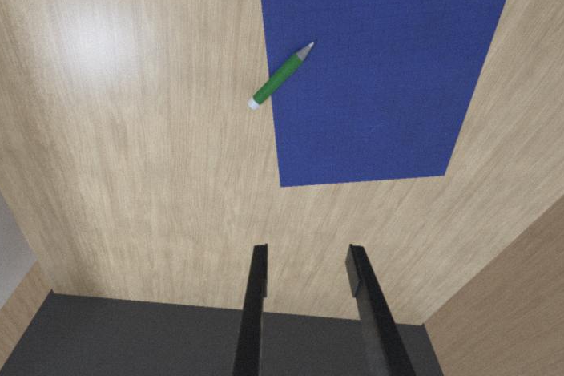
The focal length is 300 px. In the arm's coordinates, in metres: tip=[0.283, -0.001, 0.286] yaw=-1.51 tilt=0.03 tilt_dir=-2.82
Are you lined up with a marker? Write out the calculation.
Marker: pixel (279, 77)
Going straight down, the gripper lands at: (285, 42)
Gap right in the image ≈ -0.006 m
Gap up in the image ≈ -0.036 m
Image right, in the arm's axes = (cos(yaw), sin(yaw)) = (cos(-1.51), sin(-1.51)) = (0.061, -0.998)
Image up, in the arm's axes = (-sin(yaw), cos(yaw)) = (0.998, 0.061)
Move = gap right · image right + gap up · image up = -0.006 · (0.061, -0.998) + (-0.036) · (0.998, 0.061) = (-0.036, 0.004) m
Goal = tip + move = (0.283, -0.001) + (-0.036, 0.004) = (0.247, 0.003) m
Length of the move = √((-0.036)² + 0.004²) = 0.036 m
Lined up (within 0.02 m)? 0.036 ≥ 0.02, so no
